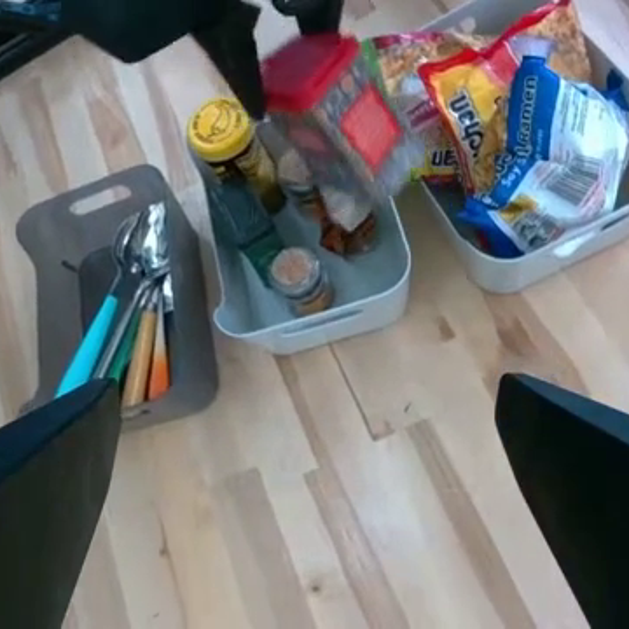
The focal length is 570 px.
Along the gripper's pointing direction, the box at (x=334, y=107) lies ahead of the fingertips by 8.2 in.
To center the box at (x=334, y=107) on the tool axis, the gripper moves 0.9 in to the right and 2.0 in up.
